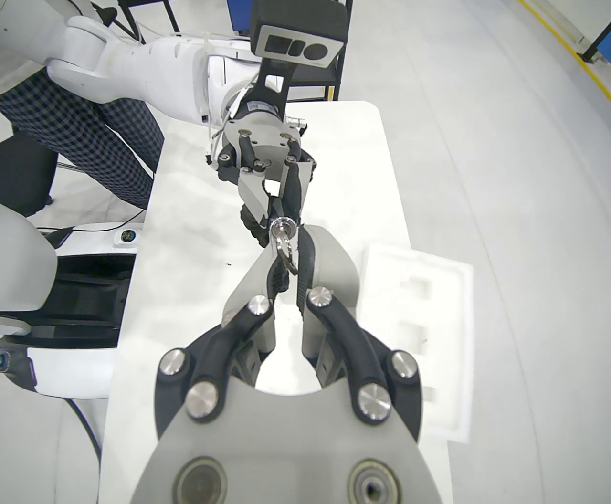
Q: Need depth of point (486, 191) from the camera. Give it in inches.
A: 47.6in
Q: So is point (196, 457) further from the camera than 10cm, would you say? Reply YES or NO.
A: NO
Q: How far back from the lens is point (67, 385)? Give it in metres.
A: 0.635m
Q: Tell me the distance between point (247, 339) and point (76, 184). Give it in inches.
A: 70.6in
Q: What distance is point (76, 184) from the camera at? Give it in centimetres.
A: 128.6cm
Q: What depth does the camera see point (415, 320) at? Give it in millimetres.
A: 411mm
